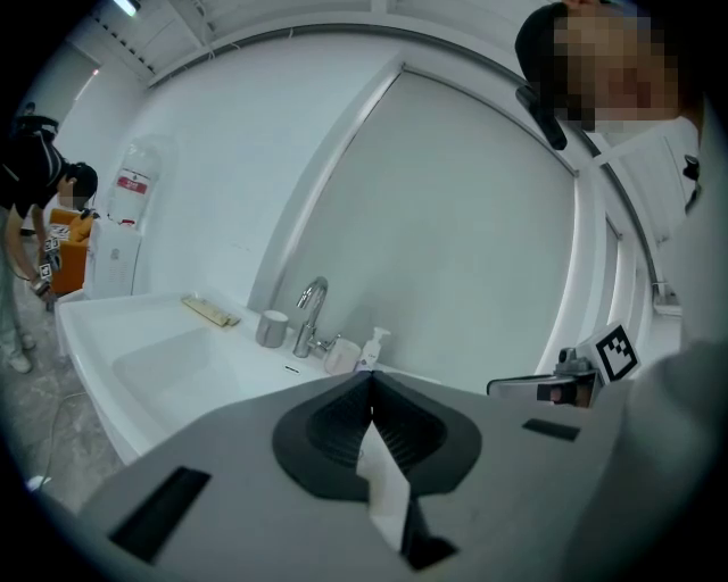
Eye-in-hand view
closest to cam between the pump bottle seen at (372, 346) and the plain grey wall seen at (455, 226)? -> pump bottle
What's the distance between the pale cup seen at (340, 355) and the pump bottle seen at (372, 346) (centimetres)? Leave out the unit. -> 10.3
does the grey cup seen at (273, 329) sit further than 110 cm away from the lens
True or false? -> false
Let me know how far beyond the pale cup seen at (340, 355) pixel (502, 226) sits along the viewing direction. I need it in centimetres. Leave out the unit. -> 26.4
Tell me the distance from the camera to pixel (430, 338). I need it in centimetres. Leave out the unit. -> 70.3
How far from the camera would you say pixel (312, 272) is (centimetres)? Leave out the unit. -> 69.3
From the plain grey wall seen at (455, 226), how far is pixel (502, 226) (centimetres)? Leave out the unit. -> 28.7
What is the Euclidean distance between pixel (312, 272) and the grey cup seen at (273, 329) (centimetres)? Leave out the unit. -> 31.1
